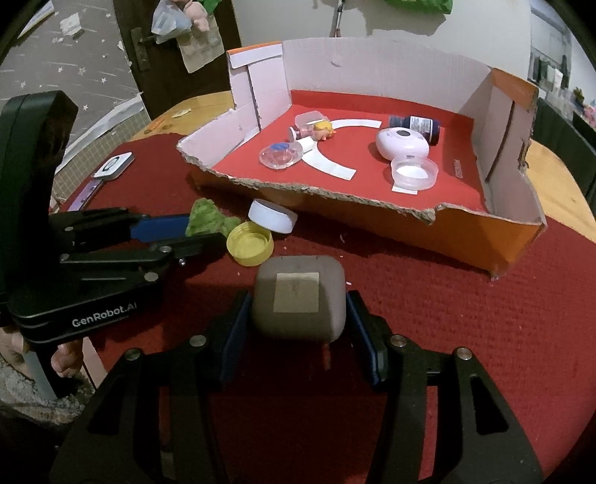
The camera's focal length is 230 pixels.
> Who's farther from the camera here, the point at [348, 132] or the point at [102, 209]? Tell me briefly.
The point at [348, 132] lies farther out.
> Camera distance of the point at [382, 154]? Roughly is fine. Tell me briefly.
0.19 m or so.
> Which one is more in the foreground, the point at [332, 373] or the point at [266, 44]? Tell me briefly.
the point at [332, 373]
